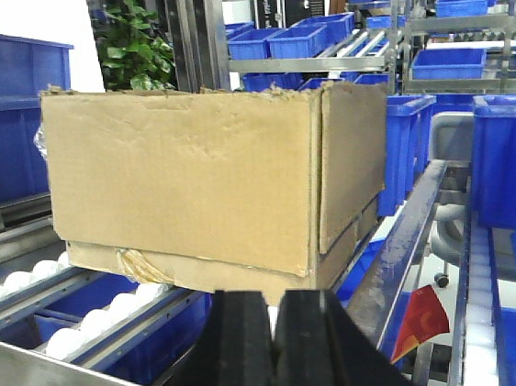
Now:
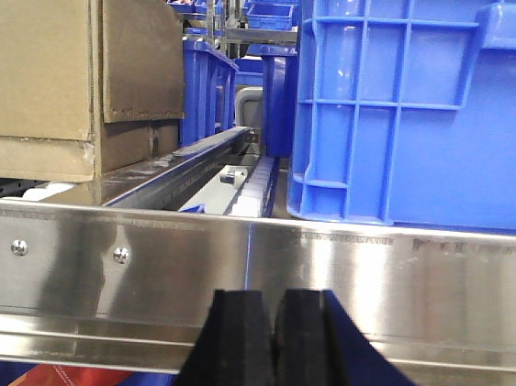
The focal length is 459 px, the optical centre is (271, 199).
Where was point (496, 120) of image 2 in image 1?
out of view
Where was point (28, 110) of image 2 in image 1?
[251, 242]
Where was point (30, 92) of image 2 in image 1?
[254, 226]
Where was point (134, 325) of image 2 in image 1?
out of view
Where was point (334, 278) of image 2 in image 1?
out of view
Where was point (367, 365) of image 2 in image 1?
on the gripper
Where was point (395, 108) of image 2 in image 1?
out of view
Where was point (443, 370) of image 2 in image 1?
out of view
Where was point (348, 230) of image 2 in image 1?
out of view
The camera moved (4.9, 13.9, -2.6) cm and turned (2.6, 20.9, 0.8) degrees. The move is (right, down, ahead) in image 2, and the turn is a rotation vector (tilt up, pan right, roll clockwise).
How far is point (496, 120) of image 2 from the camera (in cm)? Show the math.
Same point in image 1: out of view, so can't triangulate
Estimated depth ≈ 28.5 cm
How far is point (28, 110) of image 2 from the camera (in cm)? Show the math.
Same point in image 1: (251, 242)
Lens distortion: small
Without the rotation = (251, 242) rotated by (-2.6, -20.9, -0.8) degrees = (73, 270)
Parallax in y = 270 - 110 = 160 px
Pixels from centre = 270 - 199 = 71 px
Depth = (focal length * move down - pixels from centre * move ahead) / parallax = (459 * 13.9 - 71 * (-2.6)) / 160 = (6380.1 - (-184.6)) / 160 = 6564.7 / 160 = 41.0 cm
